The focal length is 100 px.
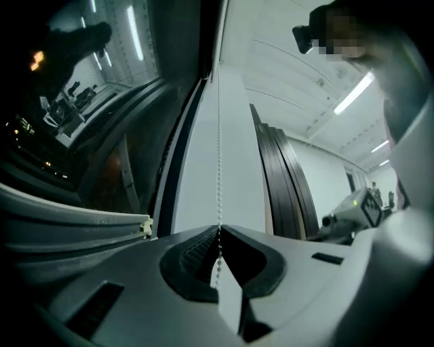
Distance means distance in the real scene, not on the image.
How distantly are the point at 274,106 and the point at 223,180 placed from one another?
1968mm

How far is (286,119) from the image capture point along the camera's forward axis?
1672mm

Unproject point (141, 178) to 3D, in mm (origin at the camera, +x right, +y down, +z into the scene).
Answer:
(-138, 8, 161)

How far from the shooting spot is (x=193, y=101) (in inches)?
14.03

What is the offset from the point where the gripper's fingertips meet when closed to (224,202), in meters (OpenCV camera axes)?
(0.009, 0.024, 0.161)

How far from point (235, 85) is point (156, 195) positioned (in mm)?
779

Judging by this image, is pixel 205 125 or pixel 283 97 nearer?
pixel 205 125

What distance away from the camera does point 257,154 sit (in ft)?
1.15

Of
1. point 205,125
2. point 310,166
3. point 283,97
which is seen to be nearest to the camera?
point 205,125

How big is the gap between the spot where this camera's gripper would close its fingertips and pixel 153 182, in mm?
166

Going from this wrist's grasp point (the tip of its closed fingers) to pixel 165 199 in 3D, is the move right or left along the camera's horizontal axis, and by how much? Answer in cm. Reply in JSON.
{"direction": "left", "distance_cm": 12.8}

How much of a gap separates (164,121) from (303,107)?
2324mm

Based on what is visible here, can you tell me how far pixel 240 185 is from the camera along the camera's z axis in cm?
29.7

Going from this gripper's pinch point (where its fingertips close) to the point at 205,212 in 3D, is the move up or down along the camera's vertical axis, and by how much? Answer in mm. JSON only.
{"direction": "down", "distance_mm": 45}

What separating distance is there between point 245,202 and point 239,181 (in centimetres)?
6.4

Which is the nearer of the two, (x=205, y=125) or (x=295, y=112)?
(x=205, y=125)

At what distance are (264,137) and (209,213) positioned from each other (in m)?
0.44

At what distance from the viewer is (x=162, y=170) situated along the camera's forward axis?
0.700 feet

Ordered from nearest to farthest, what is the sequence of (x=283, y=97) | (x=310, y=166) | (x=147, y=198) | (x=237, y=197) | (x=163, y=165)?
1. (x=147, y=198)
2. (x=163, y=165)
3. (x=237, y=197)
4. (x=283, y=97)
5. (x=310, y=166)

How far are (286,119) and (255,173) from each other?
7.062 ft

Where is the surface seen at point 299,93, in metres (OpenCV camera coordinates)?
(1.349, -1.329, 1.138)

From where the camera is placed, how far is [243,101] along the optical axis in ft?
1.57

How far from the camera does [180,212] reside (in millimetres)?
244

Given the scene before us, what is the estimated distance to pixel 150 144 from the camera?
177 millimetres

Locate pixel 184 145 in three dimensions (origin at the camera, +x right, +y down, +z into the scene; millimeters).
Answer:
(-97, -82, 279)

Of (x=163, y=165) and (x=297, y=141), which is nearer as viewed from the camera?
(x=163, y=165)

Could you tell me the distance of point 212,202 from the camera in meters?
0.27
